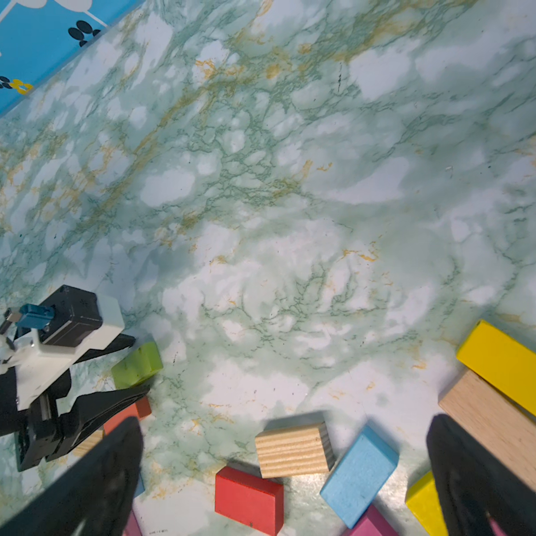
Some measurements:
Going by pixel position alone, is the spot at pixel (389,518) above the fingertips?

No.

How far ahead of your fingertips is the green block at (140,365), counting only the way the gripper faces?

6.5 in.

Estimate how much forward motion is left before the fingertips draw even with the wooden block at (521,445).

1.8 in.

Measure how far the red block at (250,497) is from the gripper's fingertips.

7.4 in.

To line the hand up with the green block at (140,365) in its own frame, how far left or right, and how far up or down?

Left 5.6 in; down 5.4 in.

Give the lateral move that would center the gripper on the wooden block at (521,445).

Right 5.3 in.

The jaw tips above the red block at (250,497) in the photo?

Yes.

